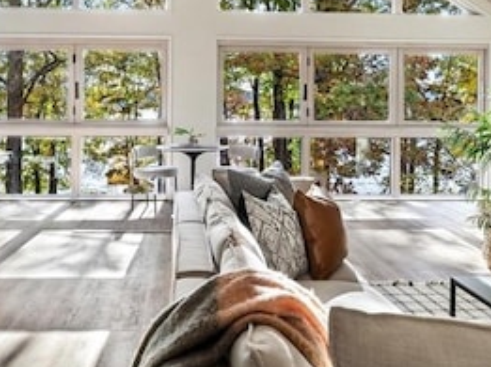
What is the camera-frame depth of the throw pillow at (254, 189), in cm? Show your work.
Edge pixels: (246, 170), (246, 223)
Physical size across the line of sight ≈ 28.0 cm
Size in pixels = 223 − 170 = 53 px
Focal length ≈ 680 px
Distance from the camera = focal length × physical size / size in pixels = 680 × 28.0 / 53 = 359.2 cm
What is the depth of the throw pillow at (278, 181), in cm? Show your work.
Edge pixels: (262, 170), (292, 201)
Physical size across the line of sight ≈ 23.5 cm
Size in pixels = √((292 − 262)² + (201 − 170)²) = 43 px
Distance from the camera = focal length × physical size / size in pixels = 680 × 23.5 / 43 = 371.6 cm
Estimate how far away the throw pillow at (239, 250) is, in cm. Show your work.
Edge pixels: (237, 220), (237, 271)
Physical size across the line of sight ≈ 16.5 cm
Size in pixels = 271 − 220 = 51 px
Distance from the camera = focal length × physical size / size in pixels = 680 × 16.5 / 51 = 220.0 cm
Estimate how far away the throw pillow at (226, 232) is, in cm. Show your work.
Edge pixels: (207, 204), (220, 259)
Physical size across the line of sight ≈ 22.1 cm
Size in pixels = √((220 − 207)² + (259 − 204)²) = 57 px
Distance from the camera = focal length × physical size / size in pixels = 680 × 22.1 / 57 = 263.6 cm
